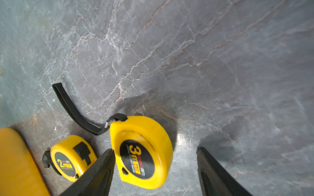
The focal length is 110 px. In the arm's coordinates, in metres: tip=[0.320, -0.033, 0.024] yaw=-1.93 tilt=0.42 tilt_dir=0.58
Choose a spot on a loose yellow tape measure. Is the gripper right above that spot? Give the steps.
Loose yellow tape measure: pixel (141, 152)
Going straight down, the gripper lands at: (155, 157)
Gap right in the picture ≈ -0.009 m
Gap up in the picture ≈ 0.009 m
Picture right, in the arm's axes = (cos(yaw), sin(yaw)) = (cos(-1.93), sin(-1.93)) = (-0.352, -0.936)
Picture up, in the arm's axes = (-sin(yaw), cos(yaw)) = (0.936, -0.352)
Move = gap right · picture right + gap up · picture up = -0.009 · (-0.352, -0.936) + 0.009 · (0.936, -0.352) = (0.012, 0.005) m
New position = tip + move = (0.320, -0.033) + (0.012, 0.005) = (0.332, -0.028) m
Length of the move = √(0.012² + 0.005²) = 0.013 m
Lined up (within 0.02 m)? 0.013 < 0.02, so yes
